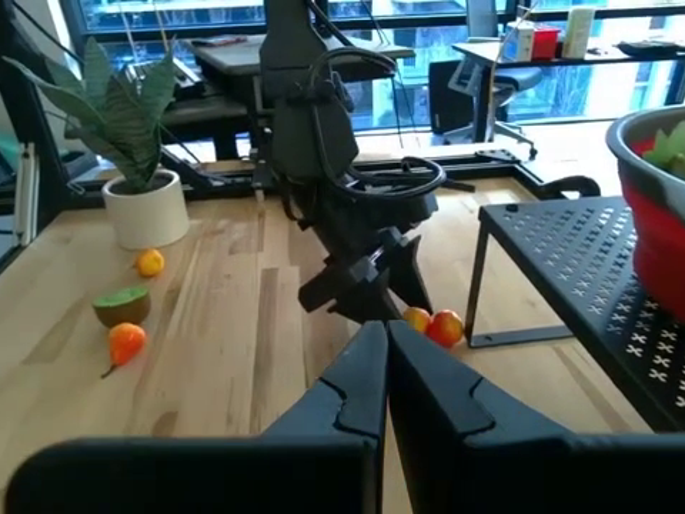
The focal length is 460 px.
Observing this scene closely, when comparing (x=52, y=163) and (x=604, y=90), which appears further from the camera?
(x=604, y=90)

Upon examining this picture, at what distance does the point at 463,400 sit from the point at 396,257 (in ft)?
1.282

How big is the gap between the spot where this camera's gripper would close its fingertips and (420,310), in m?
0.322

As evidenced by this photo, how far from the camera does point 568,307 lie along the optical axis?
0.804 feet

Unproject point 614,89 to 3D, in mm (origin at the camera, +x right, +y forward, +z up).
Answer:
(2110, 3533, 1301)

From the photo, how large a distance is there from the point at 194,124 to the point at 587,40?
81.60 inches

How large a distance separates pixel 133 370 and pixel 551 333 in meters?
0.381

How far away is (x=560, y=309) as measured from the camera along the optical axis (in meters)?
0.252

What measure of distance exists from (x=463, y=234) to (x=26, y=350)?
50.0 centimetres

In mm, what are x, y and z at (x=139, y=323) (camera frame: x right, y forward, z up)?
(-198, 452, -65)

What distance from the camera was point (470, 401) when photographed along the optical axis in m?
0.066

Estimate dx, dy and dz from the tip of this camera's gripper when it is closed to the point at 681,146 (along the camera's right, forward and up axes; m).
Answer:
(0.155, 0.114, 0.073)

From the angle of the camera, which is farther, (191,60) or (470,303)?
(191,60)

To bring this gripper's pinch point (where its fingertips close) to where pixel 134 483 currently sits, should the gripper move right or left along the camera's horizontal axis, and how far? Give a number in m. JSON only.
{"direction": "left", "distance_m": 0.028}

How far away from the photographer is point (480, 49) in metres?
2.638

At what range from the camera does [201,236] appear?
2.058 ft

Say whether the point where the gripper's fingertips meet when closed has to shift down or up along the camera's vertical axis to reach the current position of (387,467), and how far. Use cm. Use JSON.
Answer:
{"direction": "down", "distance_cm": 12.6}

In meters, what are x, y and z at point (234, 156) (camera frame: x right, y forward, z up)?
(-0.241, 1.039, 0.226)

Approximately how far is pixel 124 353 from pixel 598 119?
409.3 cm

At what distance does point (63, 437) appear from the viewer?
1.146 ft

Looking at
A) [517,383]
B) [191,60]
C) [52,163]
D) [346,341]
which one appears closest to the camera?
[517,383]

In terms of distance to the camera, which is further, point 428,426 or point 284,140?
point 284,140

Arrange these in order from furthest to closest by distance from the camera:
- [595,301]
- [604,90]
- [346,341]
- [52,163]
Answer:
[604,90], [52,163], [346,341], [595,301]

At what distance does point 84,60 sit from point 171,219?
0.677 ft

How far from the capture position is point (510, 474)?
0.147ft

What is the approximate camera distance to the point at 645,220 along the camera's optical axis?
208 mm

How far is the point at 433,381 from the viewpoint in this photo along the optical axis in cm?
7.3
